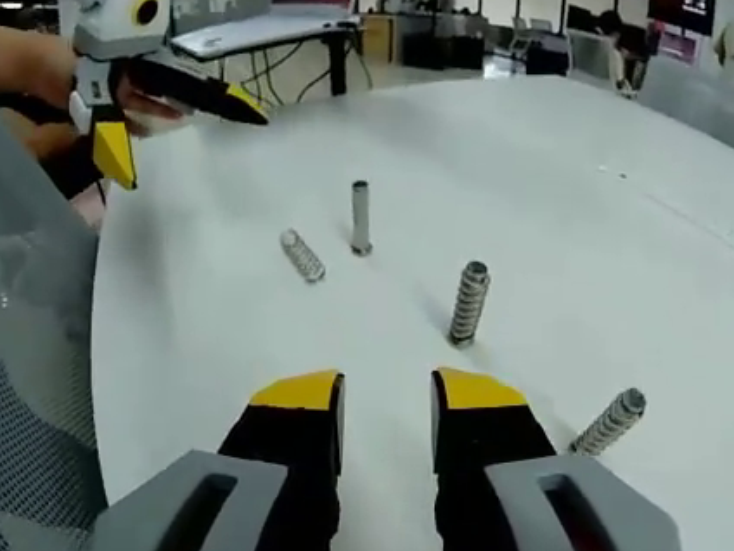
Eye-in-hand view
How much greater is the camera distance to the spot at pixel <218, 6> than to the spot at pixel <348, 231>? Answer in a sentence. The gap is 378.0 cm.
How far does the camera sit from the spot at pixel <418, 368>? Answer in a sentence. The depth is 21.1 cm.
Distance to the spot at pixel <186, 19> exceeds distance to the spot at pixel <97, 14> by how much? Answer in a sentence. My estimate is 384.6 cm.
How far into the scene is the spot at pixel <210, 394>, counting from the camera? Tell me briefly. 19.2 cm.
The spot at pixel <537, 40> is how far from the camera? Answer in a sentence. The camera is 384.8 cm from the spot at pixel <537, 40>.
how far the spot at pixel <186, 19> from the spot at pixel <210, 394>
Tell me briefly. About 598.8 cm, straight-line.
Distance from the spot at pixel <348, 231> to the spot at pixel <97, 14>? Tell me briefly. Straight line: 27.6 cm.
